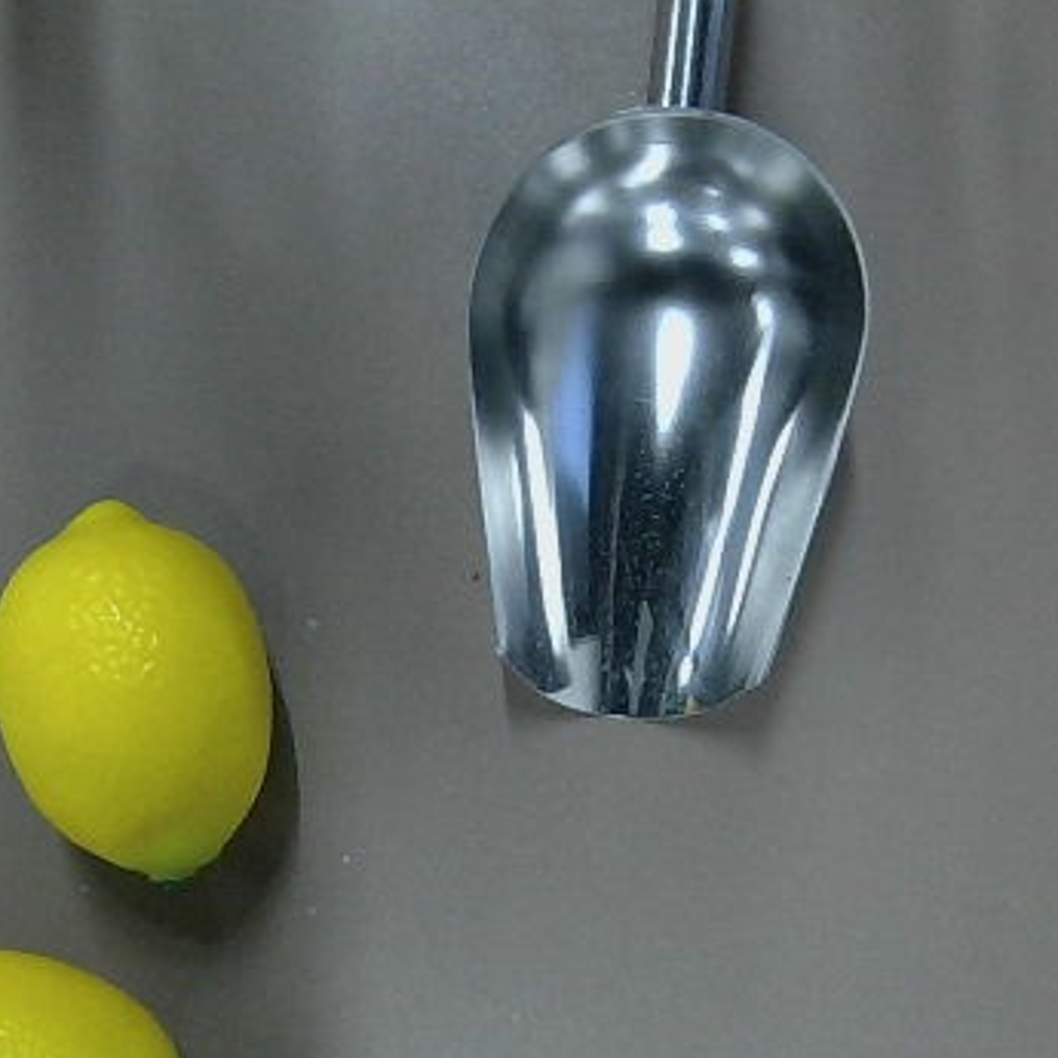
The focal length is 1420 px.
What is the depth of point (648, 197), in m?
0.343
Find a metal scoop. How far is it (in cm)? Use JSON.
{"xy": [667, 424], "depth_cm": 35.6}
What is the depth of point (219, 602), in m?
0.343
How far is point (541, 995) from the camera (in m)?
0.384
